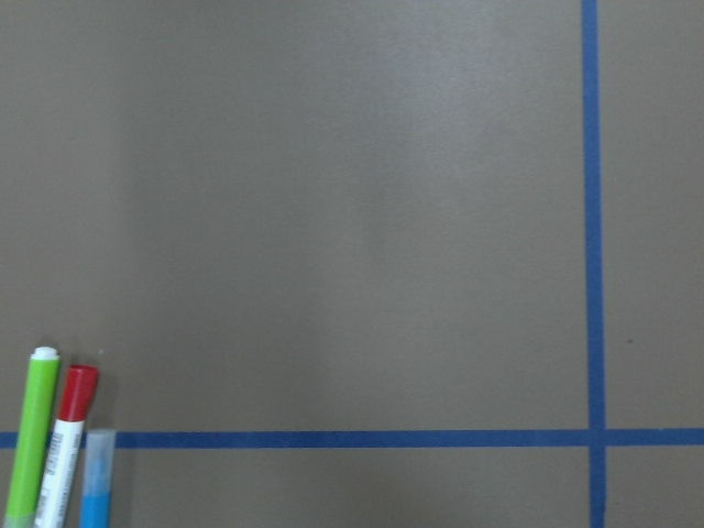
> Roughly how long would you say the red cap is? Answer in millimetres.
33
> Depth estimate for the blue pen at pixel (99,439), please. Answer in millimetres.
299
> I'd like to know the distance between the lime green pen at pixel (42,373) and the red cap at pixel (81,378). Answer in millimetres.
24
